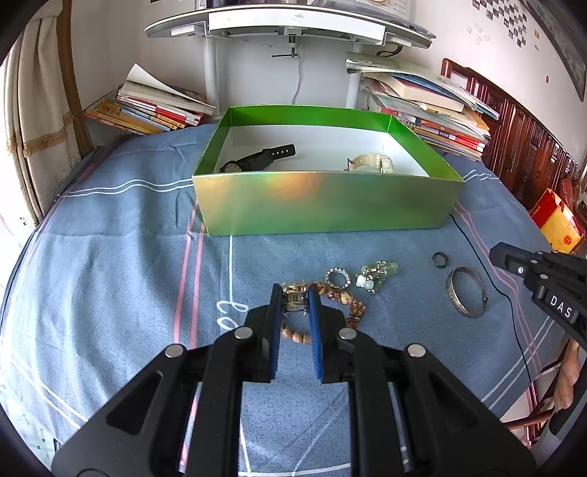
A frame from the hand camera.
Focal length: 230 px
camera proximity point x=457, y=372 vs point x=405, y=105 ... Point x=457, y=372.
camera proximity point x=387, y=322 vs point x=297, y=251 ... Point x=387, y=322.
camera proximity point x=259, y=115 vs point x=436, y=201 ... Point x=436, y=201.
